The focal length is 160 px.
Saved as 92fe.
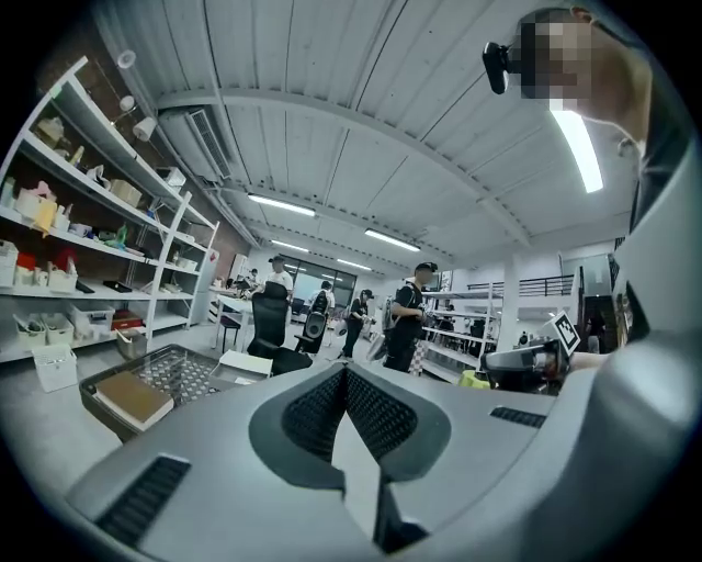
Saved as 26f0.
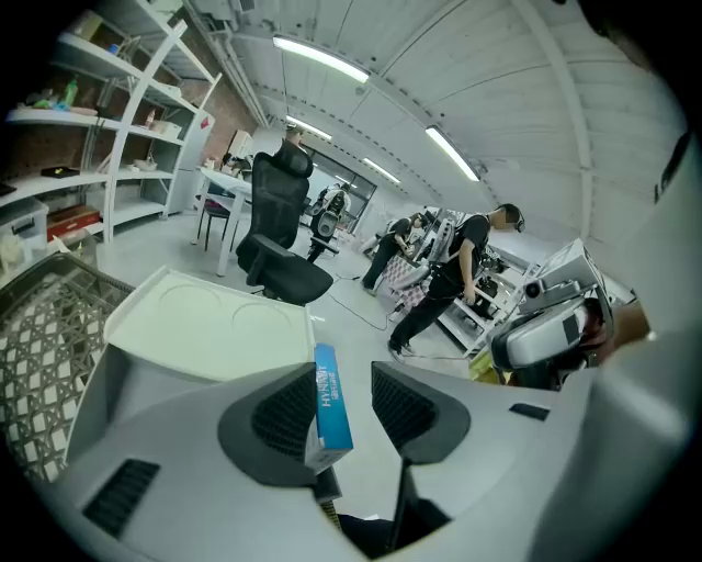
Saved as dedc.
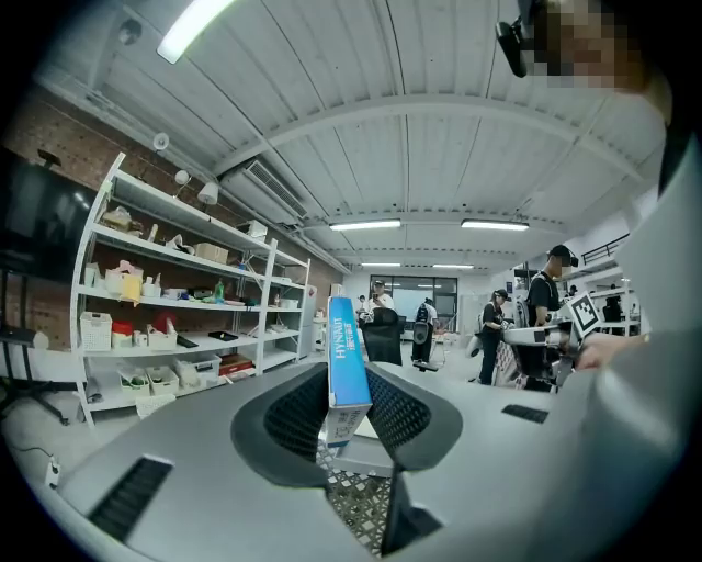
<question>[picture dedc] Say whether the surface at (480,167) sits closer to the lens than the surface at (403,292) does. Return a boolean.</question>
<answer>True</answer>
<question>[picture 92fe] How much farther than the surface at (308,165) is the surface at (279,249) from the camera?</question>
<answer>3.13 meters</answer>
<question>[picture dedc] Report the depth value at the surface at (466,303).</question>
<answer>5.01 meters</answer>
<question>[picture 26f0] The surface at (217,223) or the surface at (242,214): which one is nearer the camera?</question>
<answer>The surface at (242,214)</answer>
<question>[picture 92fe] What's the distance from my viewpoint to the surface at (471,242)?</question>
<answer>2.97 meters</answer>
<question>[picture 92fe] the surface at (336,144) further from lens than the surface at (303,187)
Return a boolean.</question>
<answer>False</answer>
